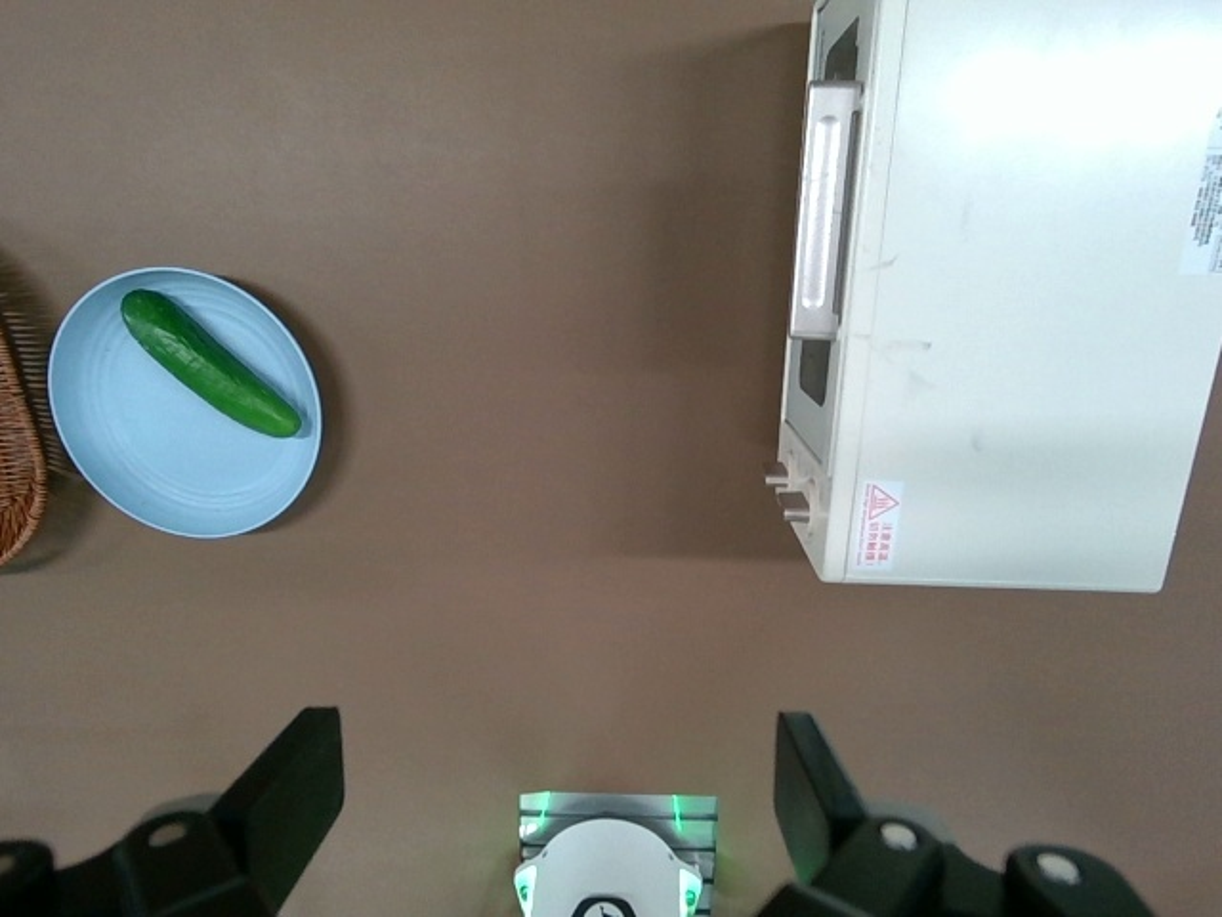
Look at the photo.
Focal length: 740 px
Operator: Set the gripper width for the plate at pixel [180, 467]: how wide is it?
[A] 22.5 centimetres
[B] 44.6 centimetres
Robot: A
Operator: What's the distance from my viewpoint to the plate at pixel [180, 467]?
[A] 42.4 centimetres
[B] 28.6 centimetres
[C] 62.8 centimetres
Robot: C
